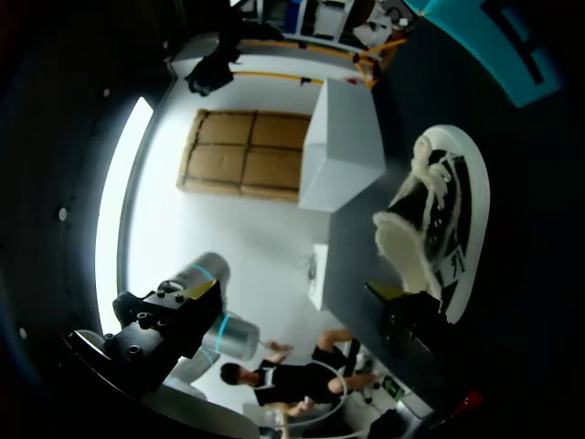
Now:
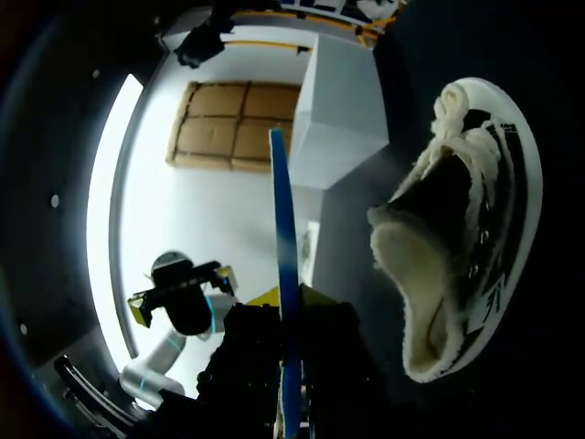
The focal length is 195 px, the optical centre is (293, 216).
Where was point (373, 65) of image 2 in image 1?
[371, 103]
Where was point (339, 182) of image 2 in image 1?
[345, 205]
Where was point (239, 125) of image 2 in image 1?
[247, 153]
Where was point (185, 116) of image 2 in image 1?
[195, 143]
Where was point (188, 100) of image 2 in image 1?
[198, 127]
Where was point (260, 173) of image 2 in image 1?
[269, 199]
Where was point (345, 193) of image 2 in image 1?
[350, 213]
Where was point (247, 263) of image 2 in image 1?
[256, 285]
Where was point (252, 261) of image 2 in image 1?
[261, 283]
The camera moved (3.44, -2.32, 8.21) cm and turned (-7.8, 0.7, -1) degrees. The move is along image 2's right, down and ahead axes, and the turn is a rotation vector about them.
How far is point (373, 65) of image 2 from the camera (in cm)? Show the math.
Match in image 1: (371, 103)
Lens distortion: too large to triangulate
Estimated depth ≈ 30.2 cm
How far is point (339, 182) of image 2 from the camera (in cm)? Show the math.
Match in image 1: (345, 205)
Lens distortion: small
With the camera's turn undone = (345, 205) rotated by (7.8, -0.7, 1) degrees = (344, 179)
Shift in x = 344 - 339 = 5 px, too small to triangulate
Estimated depth ≈ 51.7 cm
